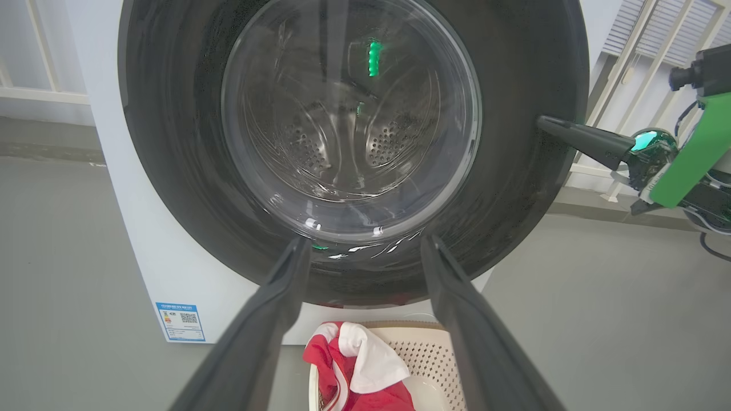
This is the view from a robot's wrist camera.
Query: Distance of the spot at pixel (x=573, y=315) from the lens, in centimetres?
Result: 78.0 centimetres
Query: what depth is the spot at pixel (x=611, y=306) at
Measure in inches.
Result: 32.9 inches
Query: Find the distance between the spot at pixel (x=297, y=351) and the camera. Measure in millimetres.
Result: 560 millimetres
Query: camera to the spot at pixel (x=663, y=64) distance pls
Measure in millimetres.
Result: 1034 millimetres
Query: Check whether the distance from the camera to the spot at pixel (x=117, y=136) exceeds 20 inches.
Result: no
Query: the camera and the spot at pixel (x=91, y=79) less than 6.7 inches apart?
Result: no
